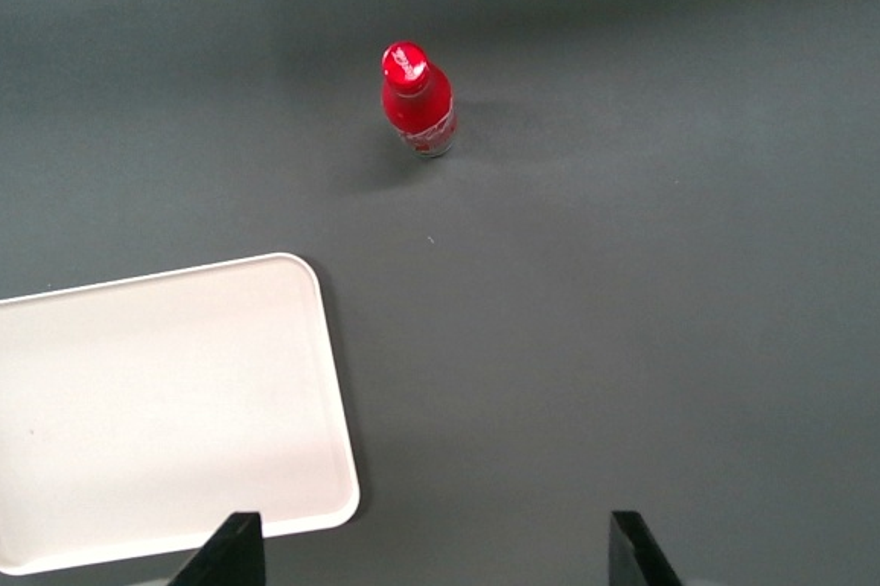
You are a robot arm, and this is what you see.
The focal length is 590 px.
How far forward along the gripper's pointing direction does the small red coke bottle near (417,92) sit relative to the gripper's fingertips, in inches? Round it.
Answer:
Something like 10 inches.
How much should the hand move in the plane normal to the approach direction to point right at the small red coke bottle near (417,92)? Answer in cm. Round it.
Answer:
You'd move 2 centimeters to the left and 17 centimeters up.
